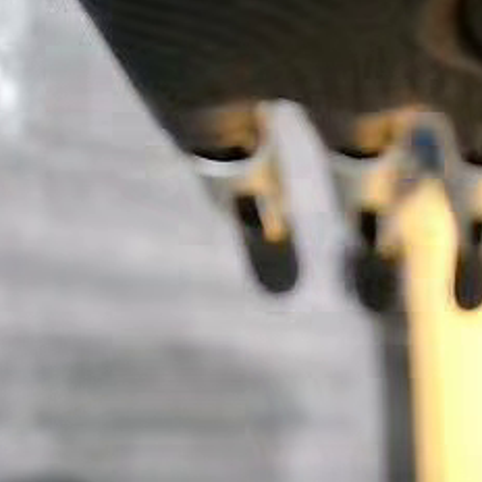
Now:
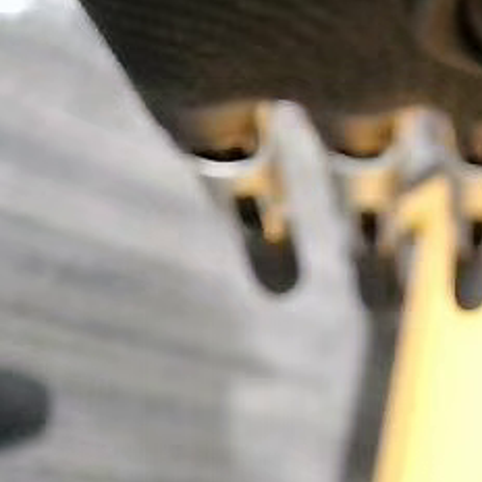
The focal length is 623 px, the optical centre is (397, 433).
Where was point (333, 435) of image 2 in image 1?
[372, 468]
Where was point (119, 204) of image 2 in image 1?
[115, 296]
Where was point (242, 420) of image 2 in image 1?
[281, 477]
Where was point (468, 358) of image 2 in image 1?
out of view
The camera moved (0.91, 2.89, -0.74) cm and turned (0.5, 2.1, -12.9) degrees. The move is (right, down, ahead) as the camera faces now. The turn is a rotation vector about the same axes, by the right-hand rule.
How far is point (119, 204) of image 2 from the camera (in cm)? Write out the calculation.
Same point in image 1: (115, 296)
Lens distortion: small
With the camera's turn undone = (115, 296) rotated by (-0.5, -2.1, 12.9) degrees = (126, 237)
Shift in y = 237 − 204 = 33 px
Pixels from centre = 237 − 433 = -196 px
Depth = (focal length × move down − pixels from centre × move ahead) ÷ shift = (623 × 2.89 − (-196) × (-0.74)) ÷ 33 = (1800.47 − 145.04) ÷ 33 = 1655.43 ÷ 33 = 50.2 cm
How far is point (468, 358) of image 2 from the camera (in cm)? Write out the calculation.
Same point in image 1: out of view, so can't triangulate
Depth by eye ≈ 46.5 cm
